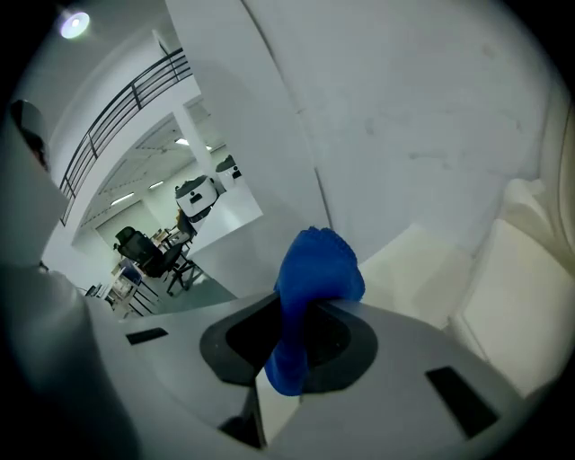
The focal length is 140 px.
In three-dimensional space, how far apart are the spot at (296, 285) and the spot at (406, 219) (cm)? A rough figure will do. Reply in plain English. Looks like 26 centimetres.
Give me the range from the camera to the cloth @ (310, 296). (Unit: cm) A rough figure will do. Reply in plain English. Around 9 centimetres.
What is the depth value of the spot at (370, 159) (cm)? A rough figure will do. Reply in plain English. Estimated at 23 centimetres.
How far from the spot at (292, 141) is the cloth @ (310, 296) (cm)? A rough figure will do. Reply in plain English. Looks like 45 centimetres.
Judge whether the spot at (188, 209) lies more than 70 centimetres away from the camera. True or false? True.
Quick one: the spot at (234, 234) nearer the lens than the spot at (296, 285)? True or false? False.
